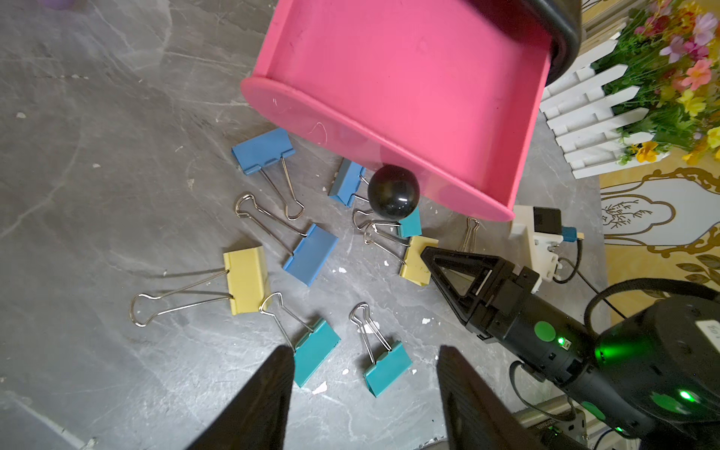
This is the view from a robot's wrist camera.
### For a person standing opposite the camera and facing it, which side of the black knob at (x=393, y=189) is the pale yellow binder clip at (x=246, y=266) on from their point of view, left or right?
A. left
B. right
B. right

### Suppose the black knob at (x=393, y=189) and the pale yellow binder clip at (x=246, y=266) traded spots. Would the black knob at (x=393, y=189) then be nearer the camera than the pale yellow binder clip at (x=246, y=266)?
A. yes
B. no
B. no

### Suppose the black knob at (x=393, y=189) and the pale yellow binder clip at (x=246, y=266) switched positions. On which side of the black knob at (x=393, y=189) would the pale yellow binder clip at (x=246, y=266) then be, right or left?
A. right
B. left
A. right

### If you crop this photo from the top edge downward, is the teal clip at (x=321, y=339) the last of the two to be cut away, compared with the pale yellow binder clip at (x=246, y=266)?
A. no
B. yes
B. yes

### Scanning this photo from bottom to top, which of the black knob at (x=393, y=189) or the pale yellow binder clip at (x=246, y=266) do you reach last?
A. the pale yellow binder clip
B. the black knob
B. the black knob

